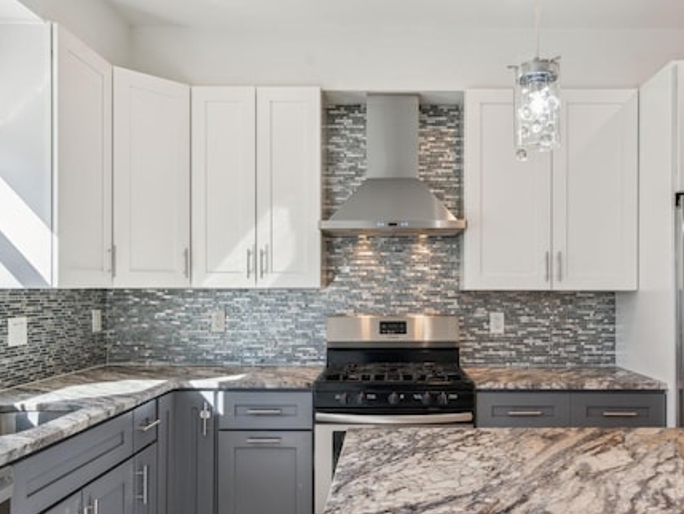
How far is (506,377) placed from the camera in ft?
9.03

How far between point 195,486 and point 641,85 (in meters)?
3.03

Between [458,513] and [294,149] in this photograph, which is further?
[294,149]

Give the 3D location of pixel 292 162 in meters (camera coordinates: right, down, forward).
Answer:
(-0.25, -0.49, 3.01)

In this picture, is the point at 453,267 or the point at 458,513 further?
the point at 453,267

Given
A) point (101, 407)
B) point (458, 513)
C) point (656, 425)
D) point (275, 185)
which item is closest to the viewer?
point (458, 513)

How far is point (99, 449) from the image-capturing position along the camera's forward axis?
2.07 m

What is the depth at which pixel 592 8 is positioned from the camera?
9.35ft

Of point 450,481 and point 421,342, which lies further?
point 421,342

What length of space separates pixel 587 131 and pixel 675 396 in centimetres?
138

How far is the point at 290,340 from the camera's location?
3247 millimetres

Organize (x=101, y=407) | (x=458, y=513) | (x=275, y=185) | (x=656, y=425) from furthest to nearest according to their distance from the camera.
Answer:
(x=275, y=185) > (x=656, y=425) > (x=101, y=407) > (x=458, y=513)

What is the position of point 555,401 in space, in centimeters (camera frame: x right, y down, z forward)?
(102, 69, 258)

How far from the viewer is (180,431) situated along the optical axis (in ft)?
8.93

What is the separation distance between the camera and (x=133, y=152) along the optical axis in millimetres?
2882

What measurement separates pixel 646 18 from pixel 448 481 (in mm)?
2835

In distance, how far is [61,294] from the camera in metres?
2.96

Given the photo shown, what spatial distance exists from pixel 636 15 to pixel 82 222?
9.45 feet

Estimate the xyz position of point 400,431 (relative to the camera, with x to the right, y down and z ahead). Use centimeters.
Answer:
(17, 50, 159)

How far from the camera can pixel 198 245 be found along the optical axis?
9.89ft

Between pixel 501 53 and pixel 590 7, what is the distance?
0.49 m

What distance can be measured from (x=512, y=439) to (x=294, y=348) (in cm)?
192

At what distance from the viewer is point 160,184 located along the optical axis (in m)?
2.96
